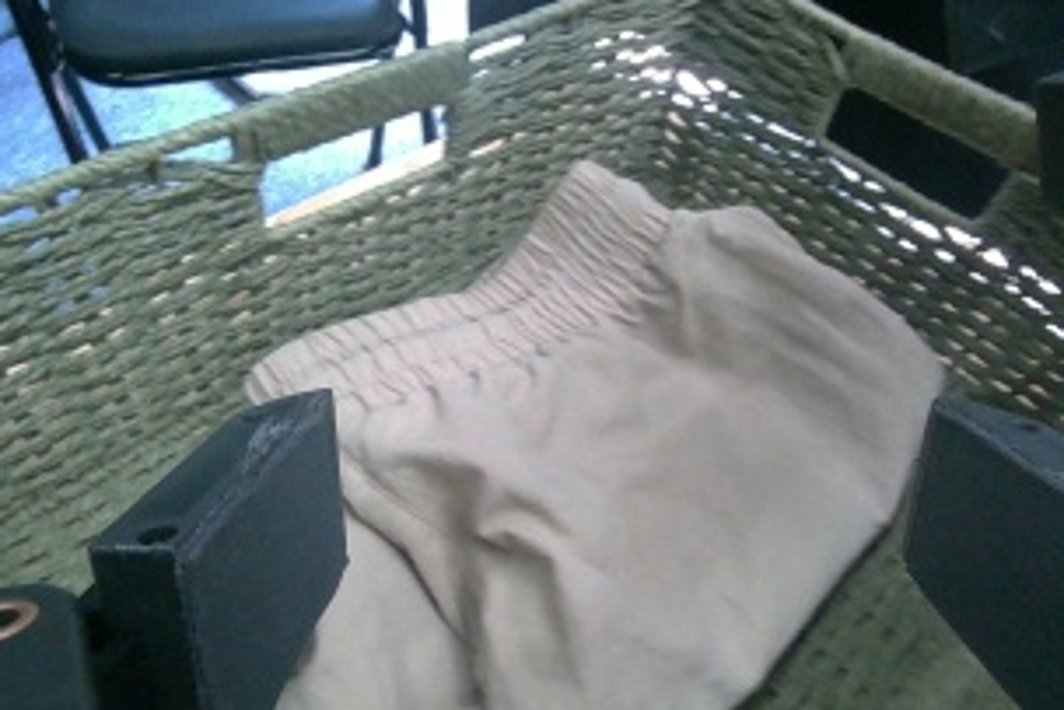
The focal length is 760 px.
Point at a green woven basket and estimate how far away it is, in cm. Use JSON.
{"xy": [43, 330], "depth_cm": 22.2}
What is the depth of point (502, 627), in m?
0.214
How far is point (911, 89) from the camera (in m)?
0.298
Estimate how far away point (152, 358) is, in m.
0.257
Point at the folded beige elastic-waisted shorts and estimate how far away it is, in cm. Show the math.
Pixel: (603, 466)
Endpoints: (390, 313), (734, 706)
Size in pixels = sqrt((734 - 390)^2 + (706 - 313)^2) = 522 px
Physical size ≈ 17.7 cm
Distance = focal length * physical size / size in pixels = 760 * 17.7 / 522 = 25.8 cm
